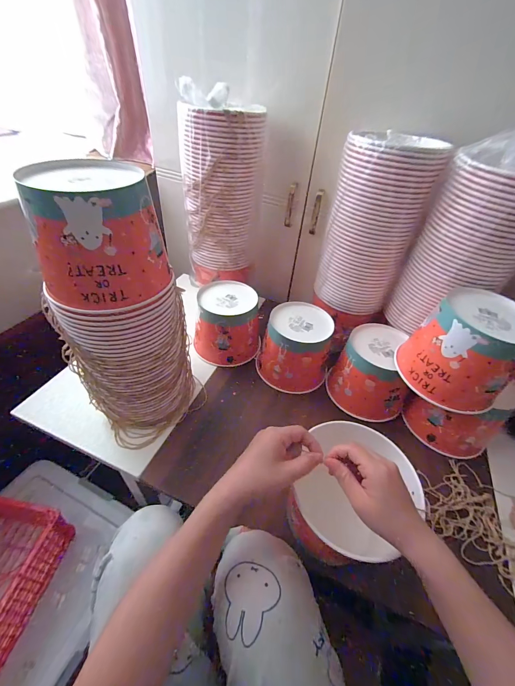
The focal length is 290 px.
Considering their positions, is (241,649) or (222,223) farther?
(222,223)

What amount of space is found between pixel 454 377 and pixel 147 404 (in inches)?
19.42

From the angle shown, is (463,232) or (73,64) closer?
(463,232)

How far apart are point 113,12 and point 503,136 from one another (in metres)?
1.047

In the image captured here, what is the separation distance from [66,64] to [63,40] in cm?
9.2

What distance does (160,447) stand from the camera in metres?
0.517

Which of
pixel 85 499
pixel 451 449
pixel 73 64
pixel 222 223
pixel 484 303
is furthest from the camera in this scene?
pixel 73 64

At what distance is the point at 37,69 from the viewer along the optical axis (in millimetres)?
1270

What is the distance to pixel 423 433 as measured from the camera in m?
0.570

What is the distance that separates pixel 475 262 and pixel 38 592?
113.3 cm

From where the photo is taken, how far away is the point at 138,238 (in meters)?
0.345

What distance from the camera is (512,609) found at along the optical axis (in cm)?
40.0

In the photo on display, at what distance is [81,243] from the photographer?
1.031ft

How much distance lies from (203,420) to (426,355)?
0.409 m

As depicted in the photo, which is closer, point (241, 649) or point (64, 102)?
point (241, 649)

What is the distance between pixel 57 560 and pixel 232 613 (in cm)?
68.8

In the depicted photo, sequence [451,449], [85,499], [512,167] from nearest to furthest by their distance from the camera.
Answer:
[512,167] < [451,449] < [85,499]

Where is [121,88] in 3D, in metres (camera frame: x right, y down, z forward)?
(-0.420, -0.787, 0.891)

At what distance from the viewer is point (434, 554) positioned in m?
0.296

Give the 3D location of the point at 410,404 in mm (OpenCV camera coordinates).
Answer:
(307, 123, 579)

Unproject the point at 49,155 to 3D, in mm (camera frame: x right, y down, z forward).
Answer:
(-1033, -931, 1428)

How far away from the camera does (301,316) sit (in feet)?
2.030

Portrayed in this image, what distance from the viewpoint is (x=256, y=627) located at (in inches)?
11.48
